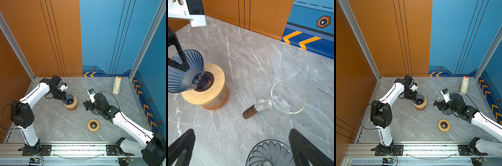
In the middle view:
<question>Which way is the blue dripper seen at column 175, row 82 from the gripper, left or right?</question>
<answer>left</answer>
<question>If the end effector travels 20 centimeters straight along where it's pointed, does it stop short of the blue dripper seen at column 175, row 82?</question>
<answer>No</answer>
